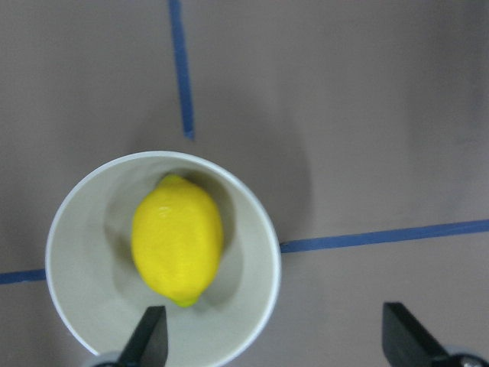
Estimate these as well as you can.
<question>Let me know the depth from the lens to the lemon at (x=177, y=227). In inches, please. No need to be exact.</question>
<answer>approx. 9 inches</answer>
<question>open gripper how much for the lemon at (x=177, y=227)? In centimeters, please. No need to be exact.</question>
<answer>approx. 7 centimeters</answer>
